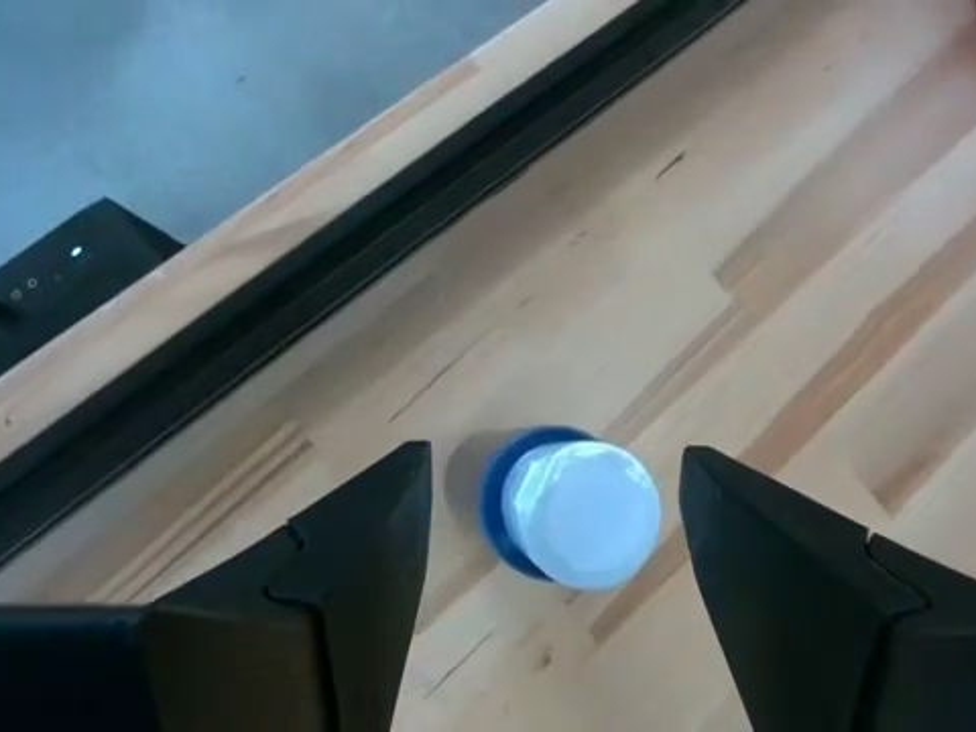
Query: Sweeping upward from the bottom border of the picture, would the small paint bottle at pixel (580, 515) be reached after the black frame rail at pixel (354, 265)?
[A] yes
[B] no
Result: B
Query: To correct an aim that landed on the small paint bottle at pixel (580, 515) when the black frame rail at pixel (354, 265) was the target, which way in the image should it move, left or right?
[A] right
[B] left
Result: B
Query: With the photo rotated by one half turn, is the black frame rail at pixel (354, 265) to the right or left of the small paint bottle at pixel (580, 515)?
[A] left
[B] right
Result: B
